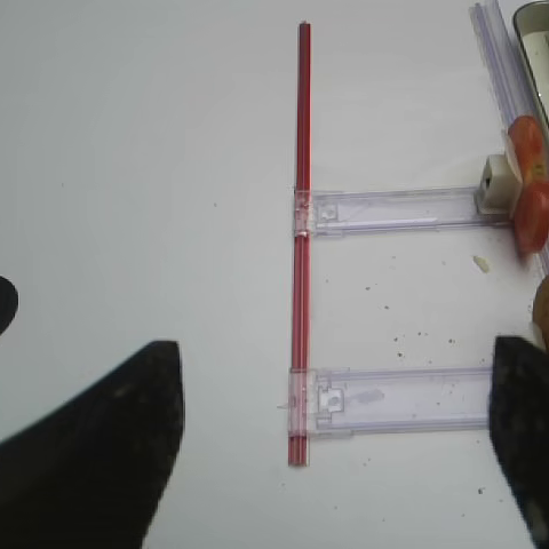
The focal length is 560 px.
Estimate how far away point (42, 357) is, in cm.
36.2
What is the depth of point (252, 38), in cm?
53.0
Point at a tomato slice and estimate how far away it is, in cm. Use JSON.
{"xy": [535, 205], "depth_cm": 34.1}
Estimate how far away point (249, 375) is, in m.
0.347
